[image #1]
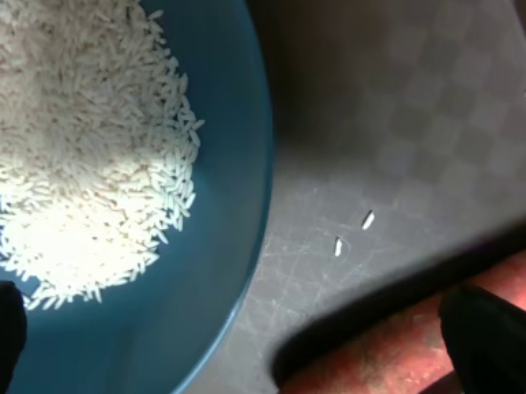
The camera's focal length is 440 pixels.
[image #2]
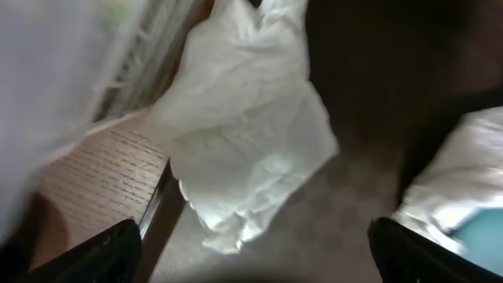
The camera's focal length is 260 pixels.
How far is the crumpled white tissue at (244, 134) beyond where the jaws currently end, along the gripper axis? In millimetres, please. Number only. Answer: 18
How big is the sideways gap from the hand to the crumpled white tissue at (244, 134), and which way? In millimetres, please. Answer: left 2
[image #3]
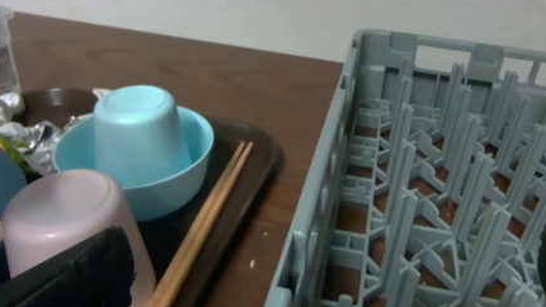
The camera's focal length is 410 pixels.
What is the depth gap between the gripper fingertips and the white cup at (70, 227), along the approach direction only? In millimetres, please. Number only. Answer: 89
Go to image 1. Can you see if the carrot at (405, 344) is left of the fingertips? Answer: no
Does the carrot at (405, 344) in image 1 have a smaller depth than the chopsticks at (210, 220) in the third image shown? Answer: yes
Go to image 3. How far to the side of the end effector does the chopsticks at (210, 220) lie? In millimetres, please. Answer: left 90
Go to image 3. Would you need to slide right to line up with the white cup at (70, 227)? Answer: no
